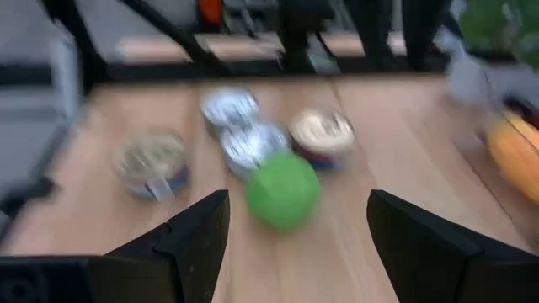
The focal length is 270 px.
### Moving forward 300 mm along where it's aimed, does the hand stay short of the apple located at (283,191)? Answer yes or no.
no

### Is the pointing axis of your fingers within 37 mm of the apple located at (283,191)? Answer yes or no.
no

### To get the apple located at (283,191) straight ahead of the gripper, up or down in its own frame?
down

